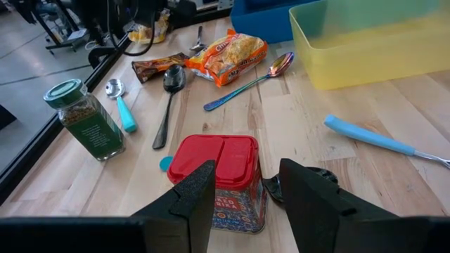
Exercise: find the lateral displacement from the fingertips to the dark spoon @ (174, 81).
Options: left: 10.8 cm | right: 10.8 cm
left: 10.8 cm
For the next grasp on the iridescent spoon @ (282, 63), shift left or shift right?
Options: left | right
right
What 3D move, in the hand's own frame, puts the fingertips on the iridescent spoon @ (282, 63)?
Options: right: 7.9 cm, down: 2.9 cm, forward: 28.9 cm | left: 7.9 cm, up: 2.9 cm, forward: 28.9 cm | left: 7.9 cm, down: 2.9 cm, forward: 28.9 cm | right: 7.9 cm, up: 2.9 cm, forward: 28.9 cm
right: 7.9 cm, up: 2.9 cm, forward: 28.9 cm
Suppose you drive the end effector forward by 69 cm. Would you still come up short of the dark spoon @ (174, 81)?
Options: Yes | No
No
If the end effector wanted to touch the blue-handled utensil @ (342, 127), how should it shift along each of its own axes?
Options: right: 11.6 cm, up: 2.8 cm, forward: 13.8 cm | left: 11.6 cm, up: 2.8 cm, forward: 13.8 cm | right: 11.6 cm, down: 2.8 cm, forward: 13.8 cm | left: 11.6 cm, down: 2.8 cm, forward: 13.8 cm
right: 11.6 cm, down: 2.8 cm, forward: 13.8 cm
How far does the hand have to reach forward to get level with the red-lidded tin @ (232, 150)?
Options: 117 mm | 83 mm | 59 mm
59 mm
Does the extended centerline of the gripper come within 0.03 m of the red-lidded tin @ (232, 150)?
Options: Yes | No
Yes
